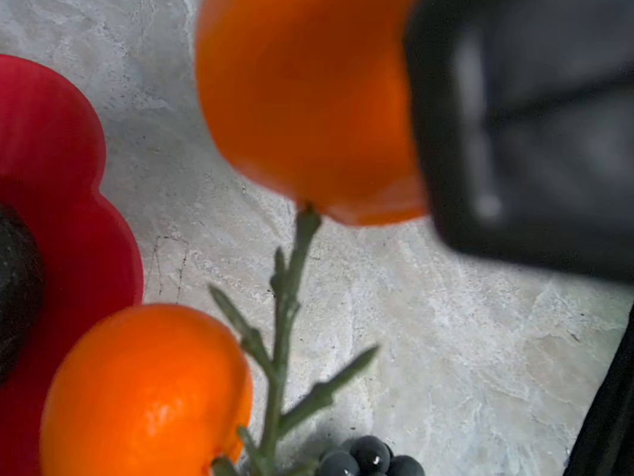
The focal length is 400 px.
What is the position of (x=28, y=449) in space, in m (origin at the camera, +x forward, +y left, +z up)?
(0.123, 0.106, -0.072)

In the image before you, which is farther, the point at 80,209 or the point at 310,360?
the point at 310,360

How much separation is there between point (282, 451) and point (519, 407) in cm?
15.9

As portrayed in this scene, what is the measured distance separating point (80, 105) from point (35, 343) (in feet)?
0.35

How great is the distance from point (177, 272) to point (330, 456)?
121 mm

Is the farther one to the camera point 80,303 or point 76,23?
point 76,23

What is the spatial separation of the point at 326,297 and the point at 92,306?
0.446ft

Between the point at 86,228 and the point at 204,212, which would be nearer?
the point at 86,228

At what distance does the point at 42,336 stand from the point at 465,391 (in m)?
0.24

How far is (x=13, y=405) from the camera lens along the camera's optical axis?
5.40 inches

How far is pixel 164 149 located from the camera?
0.818 ft

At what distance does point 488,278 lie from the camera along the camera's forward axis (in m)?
0.30

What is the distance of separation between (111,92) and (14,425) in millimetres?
198

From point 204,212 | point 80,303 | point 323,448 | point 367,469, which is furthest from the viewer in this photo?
point 204,212

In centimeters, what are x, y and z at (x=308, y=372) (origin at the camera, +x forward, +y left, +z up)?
(22.3, 0.6, -7.2)

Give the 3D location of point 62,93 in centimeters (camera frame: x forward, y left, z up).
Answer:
(18.4, 12.3, 6.5)

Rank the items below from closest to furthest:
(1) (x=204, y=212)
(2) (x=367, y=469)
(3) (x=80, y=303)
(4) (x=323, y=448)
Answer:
1. (3) (x=80, y=303)
2. (2) (x=367, y=469)
3. (4) (x=323, y=448)
4. (1) (x=204, y=212)

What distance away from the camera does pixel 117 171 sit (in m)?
0.23

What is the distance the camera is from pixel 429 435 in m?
0.24

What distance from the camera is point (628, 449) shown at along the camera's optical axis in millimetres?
280

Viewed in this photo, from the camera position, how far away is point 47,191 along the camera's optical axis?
0.18m

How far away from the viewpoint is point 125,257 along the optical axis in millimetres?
161

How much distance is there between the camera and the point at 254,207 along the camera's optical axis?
0.26 metres
